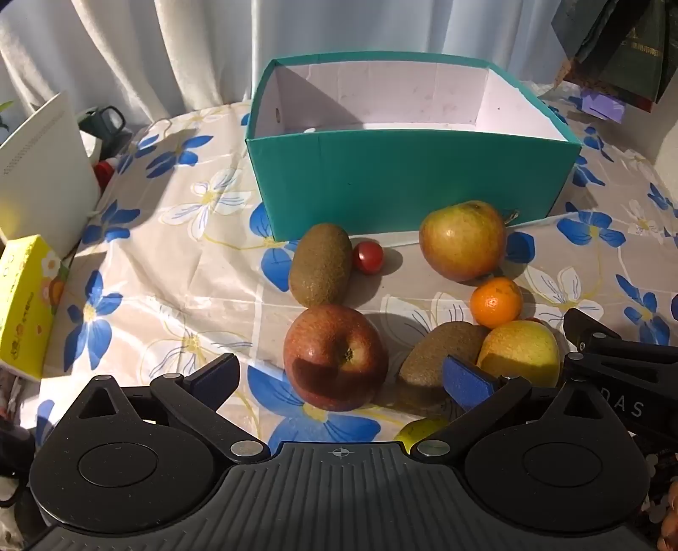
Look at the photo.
**Question:** Answer this for the image: the teal box at 406,178 closer to the camera than the red apple at 334,356? True or false?
**Answer:** false

**Question:** Point 428,167 — depth? (Unit: centimetres)
**Answer:** around 22 cm

**Question:** Who is nearer to the camera, the yellow apple at 521,352 or the kiwi at 320,264?
**Answer:** the yellow apple

**Question:** I wonder if the cherry tomato at 368,256 is further away from the camera than the mandarin at 495,302. True or false?
**Answer:** true

**Question:** What's the spatial distance between the teal box at 406,178 and the mandarin at 495,302? (Unit: centimetres)
**Answer:** around 11 cm

